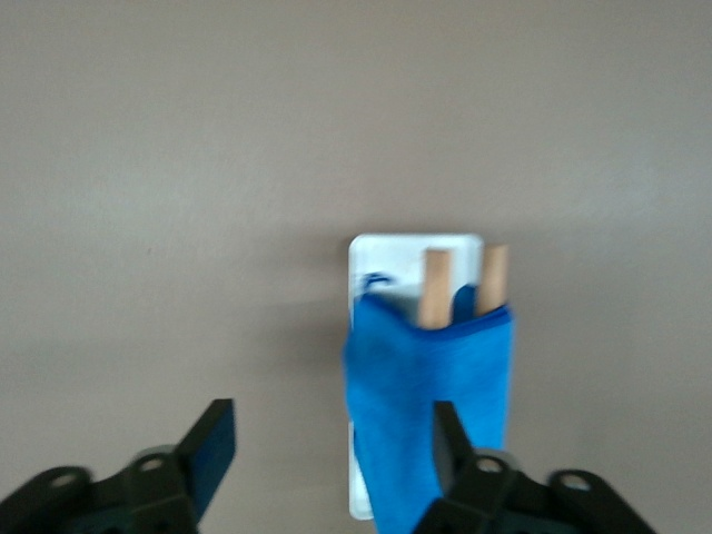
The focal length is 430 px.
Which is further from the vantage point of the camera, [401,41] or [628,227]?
[628,227]

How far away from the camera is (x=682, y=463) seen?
0.400 metres

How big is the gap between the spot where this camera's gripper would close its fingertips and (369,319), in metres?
0.129

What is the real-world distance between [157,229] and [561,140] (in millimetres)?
339

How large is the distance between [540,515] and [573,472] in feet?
0.047

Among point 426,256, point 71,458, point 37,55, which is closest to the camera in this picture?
point 426,256

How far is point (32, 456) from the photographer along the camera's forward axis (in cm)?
34.7

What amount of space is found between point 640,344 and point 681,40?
0.263 metres

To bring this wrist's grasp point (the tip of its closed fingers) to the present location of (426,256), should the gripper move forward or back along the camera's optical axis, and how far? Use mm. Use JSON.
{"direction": "forward", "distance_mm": 58}

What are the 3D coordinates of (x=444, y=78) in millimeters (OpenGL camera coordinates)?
(69, 157, -348)

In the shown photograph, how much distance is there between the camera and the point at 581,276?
0.374 metres

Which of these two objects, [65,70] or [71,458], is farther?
[71,458]

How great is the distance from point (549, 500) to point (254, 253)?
285 millimetres

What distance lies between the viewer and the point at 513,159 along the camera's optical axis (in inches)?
14.14

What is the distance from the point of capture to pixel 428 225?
0.358 meters

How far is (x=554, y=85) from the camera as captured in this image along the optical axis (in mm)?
357

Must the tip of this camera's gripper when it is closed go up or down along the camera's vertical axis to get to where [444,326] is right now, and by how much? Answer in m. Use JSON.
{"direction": "up", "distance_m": 0.033}

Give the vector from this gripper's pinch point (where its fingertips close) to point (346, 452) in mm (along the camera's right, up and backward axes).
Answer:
(-1, -93, -206)

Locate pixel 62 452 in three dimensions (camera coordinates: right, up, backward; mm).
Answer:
(-242, -147, -348)

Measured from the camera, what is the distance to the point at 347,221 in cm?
35.2

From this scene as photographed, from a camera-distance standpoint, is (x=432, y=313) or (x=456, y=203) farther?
(x=456, y=203)

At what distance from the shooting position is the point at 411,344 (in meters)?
0.239

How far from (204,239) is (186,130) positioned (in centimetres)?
8.6

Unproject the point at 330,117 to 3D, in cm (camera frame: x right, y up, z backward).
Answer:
(-2.3, 12.3, -34.3)

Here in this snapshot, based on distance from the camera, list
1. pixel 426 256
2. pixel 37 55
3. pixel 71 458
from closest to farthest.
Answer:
pixel 426 256, pixel 37 55, pixel 71 458

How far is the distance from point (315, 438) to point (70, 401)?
0.658 ft

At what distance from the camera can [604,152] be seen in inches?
14.41
